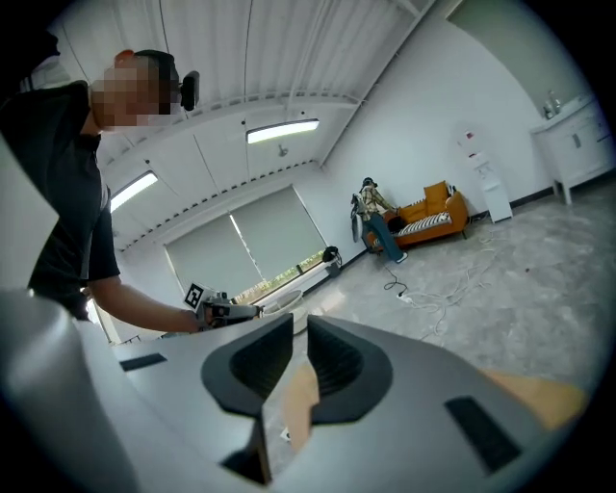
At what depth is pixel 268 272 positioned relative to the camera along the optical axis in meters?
3.259

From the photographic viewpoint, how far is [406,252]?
7.113 feet

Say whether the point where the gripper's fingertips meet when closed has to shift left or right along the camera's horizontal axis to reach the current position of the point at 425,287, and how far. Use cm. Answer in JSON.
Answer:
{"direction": "right", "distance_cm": 124.6}

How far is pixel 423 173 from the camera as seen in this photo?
6.111 feet

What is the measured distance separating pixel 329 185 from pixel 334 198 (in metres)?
0.437

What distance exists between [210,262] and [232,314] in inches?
127.60

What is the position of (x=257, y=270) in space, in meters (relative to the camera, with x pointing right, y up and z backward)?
(-0.999, -0.595, -3.203)

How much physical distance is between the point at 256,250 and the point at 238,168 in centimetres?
180.5

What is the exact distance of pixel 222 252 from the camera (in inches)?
120.20

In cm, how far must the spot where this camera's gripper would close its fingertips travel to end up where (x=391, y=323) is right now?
139.6

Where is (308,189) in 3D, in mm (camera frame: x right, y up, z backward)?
(195, 1500, -3823)

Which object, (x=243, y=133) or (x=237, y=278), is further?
(x=237, y=278)

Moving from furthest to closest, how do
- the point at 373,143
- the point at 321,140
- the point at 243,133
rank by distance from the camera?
the point at 321,140
the point at 373,143
the point at 243,133

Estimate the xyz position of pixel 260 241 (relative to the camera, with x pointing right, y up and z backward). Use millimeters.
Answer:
(-961, 66, -3330)

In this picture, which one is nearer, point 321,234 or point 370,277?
point 370,277

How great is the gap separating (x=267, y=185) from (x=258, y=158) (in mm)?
845

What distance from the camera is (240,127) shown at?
1694 millimetres

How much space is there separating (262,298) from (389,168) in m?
3.807

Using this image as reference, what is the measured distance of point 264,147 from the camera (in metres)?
2.389

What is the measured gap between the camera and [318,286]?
333.0 centimetres

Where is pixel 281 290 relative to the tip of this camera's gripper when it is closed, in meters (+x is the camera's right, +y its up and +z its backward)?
(-0.435, -0.981, -3.032)

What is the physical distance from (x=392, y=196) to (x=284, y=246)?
2.636m

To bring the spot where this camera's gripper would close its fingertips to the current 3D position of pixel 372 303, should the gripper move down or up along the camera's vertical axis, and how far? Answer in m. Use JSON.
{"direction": "down", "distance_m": 0.644}

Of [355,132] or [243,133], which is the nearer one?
[243,133]

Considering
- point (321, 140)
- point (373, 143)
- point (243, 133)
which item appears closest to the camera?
point (243, 133)

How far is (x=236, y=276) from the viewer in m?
3.049

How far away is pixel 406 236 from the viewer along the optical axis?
2.056 meters
